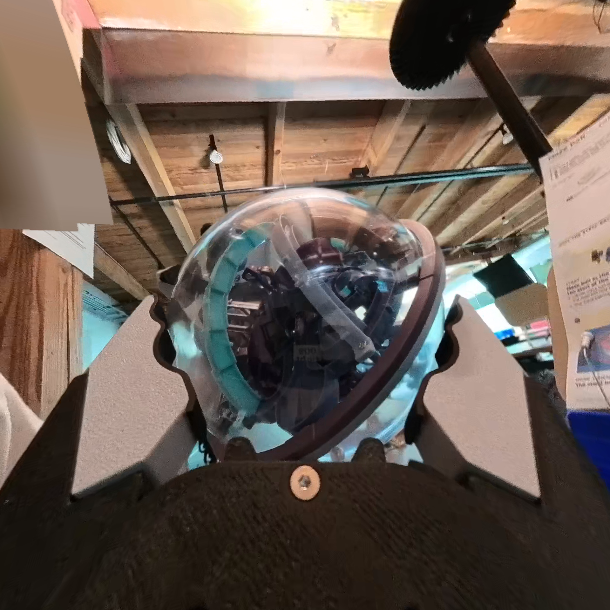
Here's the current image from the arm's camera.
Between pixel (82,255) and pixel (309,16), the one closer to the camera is pixel (82,255).
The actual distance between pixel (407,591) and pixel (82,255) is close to 118 centimetres.
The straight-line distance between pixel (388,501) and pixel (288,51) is 226 centimetres.
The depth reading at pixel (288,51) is 161 centimetres.
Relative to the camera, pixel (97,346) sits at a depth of 430 centimetres.
